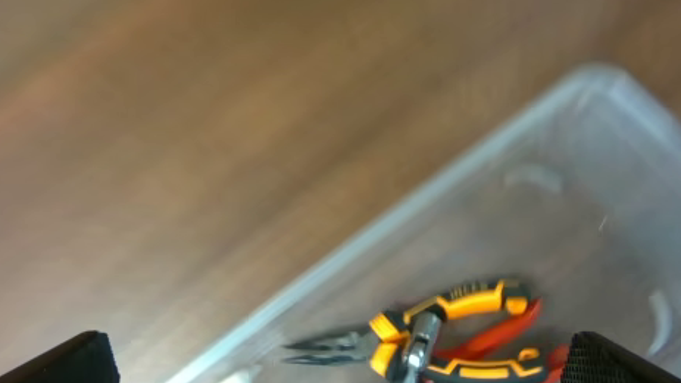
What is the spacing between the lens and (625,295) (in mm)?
312

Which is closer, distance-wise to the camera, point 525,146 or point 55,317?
point 525,146

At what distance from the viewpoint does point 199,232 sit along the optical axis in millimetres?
358

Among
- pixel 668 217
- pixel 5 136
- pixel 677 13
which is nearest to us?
pixel 668 217

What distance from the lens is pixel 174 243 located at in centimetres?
35.9

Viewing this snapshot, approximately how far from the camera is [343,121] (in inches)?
14.07

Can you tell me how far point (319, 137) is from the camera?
1.174ft

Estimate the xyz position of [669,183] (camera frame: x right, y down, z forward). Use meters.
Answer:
(0.224, -0.006, 0.320)

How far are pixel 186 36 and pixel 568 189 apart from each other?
31.5 centimetres

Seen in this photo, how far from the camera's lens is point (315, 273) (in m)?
0.34

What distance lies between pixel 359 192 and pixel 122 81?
0.21 meters

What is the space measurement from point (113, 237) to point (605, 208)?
0.36 metres

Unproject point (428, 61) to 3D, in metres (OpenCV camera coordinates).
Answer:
(0.066, -0.098, 0.357)

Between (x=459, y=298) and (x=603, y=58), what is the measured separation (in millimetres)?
203

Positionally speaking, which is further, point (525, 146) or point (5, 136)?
point (5, 136)

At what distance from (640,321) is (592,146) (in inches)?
4.73

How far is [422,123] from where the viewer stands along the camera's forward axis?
13.76 inches

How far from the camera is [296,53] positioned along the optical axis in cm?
37.2

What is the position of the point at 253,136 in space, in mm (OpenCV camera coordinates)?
(-66, -42, 365)

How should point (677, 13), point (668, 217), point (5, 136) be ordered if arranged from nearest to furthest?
point (668, 217) → point (677, 13) → point (5, 136)

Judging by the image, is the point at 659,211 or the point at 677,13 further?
the point at 677,13

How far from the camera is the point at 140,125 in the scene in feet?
1.24

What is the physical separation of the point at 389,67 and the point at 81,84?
252 millimetres
